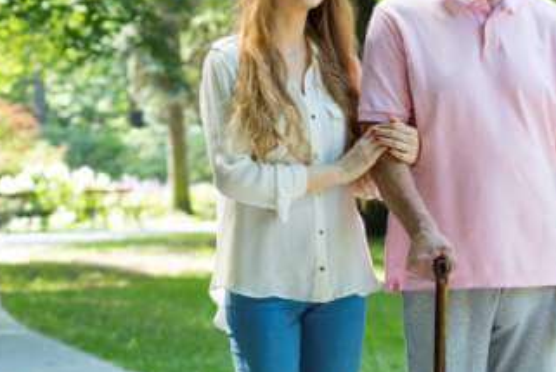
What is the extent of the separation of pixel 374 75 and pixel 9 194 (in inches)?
1501

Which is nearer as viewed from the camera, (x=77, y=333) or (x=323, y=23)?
(x=323, y=23)

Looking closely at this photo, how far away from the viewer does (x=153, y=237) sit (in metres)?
35.3

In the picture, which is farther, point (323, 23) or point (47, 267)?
point (47, 267)

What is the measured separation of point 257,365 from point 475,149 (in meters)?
0.84

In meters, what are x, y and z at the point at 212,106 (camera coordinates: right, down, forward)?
(-0.18, -0.22, 5.38)

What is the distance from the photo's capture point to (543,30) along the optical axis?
5478mm

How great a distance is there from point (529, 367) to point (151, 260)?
22112mm

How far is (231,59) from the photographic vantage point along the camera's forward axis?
5360 mm

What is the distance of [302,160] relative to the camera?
533 cm

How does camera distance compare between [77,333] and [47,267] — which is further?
[47,267]

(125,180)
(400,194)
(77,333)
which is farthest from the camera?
(125,180)

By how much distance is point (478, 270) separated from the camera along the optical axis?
538 centimetres

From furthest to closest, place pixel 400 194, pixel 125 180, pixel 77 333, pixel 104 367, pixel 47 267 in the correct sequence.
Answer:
pixel 125 180 > pixel 47 267 > pixel 77 333 > pixel 104 367 > pixel 400 194

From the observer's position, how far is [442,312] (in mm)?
5309

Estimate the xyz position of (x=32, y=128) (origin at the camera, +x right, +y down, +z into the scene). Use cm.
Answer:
(-637, -148, 5059)

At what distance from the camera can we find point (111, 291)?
21240mm

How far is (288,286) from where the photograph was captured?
5.28 m

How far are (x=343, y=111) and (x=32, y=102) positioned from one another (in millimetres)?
62998

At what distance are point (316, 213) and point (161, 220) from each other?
38819mm

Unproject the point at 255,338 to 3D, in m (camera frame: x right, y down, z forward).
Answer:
(-0.06, 0.41, 5.28)

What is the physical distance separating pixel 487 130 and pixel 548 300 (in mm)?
526

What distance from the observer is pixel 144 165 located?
57.7 metres
